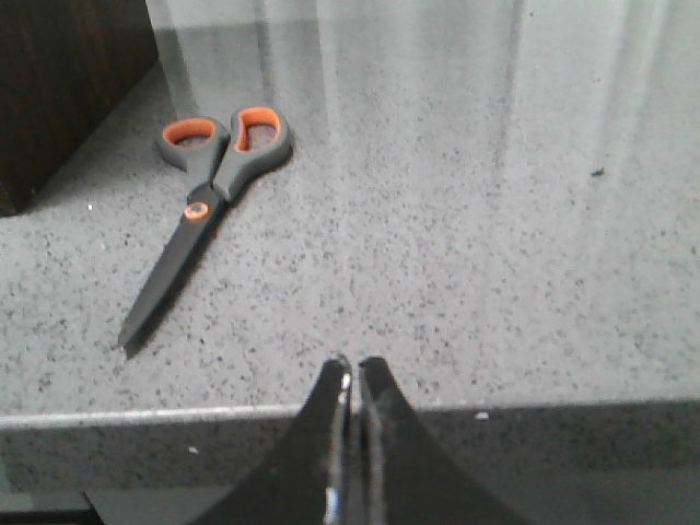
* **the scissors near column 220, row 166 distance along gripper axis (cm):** 18.0
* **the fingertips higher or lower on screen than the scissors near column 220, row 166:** lower
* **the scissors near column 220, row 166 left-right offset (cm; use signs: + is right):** -6.8
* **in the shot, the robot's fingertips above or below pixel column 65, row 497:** above
